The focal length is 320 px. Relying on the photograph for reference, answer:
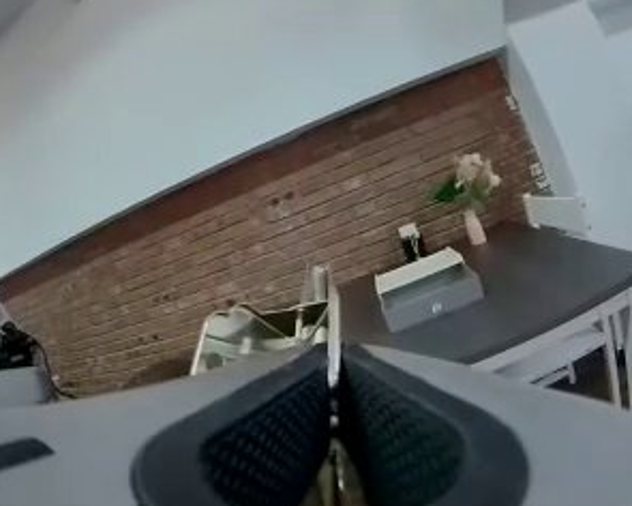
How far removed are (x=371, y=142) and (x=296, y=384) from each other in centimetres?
130.2

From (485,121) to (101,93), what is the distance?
1.832 metres

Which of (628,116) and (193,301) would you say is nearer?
(628,116)

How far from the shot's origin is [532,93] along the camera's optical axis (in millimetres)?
974

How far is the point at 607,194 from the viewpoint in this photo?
0.946m

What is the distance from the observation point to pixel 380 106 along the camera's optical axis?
48.64 inches

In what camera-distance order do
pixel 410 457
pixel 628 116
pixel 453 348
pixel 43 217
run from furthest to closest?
pixel 43 217
pixel 628 116
pixel 453 348
pixel 410 457

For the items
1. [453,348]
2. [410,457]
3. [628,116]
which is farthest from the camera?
[628,116]

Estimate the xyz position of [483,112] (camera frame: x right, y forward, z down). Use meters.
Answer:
(0.701, 1.156, -0.566)

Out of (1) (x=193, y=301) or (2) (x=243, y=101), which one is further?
(1) (x=193, y=301)

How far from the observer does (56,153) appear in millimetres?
1464

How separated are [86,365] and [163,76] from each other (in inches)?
70.11

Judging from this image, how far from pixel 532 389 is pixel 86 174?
6.149 feet

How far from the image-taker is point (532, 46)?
0.897 meters

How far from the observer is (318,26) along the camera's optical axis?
43.02 inches

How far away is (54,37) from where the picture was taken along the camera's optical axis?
1.358 metres

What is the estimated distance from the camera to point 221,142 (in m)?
1.259

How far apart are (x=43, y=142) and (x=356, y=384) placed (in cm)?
217.1

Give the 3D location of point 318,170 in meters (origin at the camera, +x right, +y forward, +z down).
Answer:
(0.007, 1.338, -0.348)

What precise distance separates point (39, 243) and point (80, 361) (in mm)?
774

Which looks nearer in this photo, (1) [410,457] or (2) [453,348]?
(1) [410,457]

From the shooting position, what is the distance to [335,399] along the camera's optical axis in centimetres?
11.0

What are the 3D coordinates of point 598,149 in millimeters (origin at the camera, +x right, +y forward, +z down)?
(1066, 920, -344)
